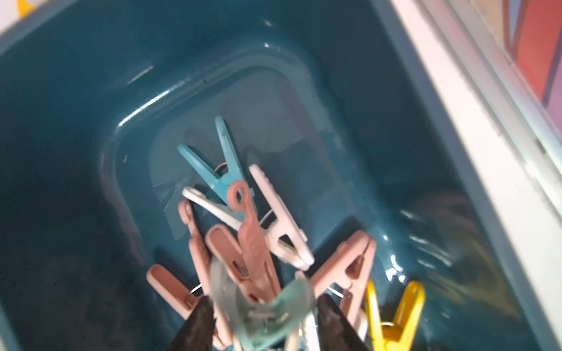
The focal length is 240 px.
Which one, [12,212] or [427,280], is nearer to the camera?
[12,212]

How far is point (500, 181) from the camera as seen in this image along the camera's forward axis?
0.496 feet

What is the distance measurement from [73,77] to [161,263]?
0.101m

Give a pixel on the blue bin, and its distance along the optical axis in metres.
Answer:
(42, 125), 0.103 metres

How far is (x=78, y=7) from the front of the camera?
0.270 feet

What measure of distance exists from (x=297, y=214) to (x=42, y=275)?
120 millimetres

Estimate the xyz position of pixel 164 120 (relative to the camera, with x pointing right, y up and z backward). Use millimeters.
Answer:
(-69, 30, -137)

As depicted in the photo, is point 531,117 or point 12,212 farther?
point 531,117

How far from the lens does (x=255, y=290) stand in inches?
4.73

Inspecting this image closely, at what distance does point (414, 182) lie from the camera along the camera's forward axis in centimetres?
10.3

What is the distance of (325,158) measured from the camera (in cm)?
14.0

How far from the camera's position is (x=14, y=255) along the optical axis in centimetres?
8.9

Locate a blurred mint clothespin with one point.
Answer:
[267,314]

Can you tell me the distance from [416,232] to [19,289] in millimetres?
170

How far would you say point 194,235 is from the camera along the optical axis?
0.442 feet

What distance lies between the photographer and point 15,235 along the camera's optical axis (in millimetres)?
91

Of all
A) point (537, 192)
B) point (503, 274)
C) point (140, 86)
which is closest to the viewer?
point (503, 274)

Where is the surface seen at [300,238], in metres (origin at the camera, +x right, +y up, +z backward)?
(0.009, -0.030, -0.127)

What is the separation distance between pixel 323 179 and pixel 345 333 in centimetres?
7.9
